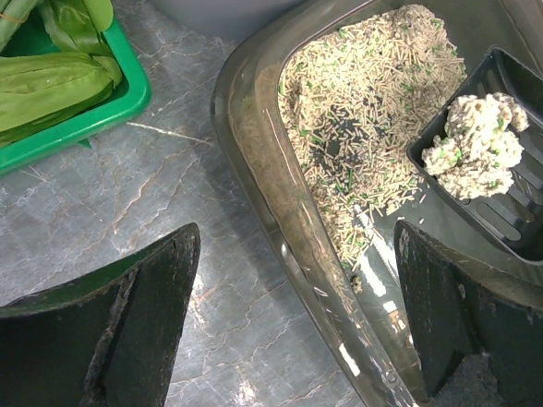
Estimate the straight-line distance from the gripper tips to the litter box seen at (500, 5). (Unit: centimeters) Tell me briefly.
24.9 centimetres away.
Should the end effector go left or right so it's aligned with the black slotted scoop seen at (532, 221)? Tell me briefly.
right
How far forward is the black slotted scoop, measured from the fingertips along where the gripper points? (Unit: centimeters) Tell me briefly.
5.1 centimetres in the pointing direction.
